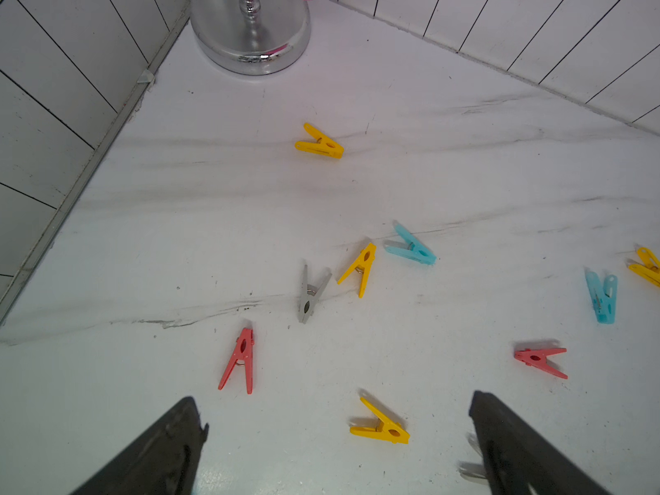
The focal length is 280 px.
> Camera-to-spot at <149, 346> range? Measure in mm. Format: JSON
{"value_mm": 264}
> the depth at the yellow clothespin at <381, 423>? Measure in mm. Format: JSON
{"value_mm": 269}
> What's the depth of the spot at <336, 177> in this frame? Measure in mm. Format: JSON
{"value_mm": 327}
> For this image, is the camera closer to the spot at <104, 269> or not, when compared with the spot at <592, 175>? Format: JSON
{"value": true}
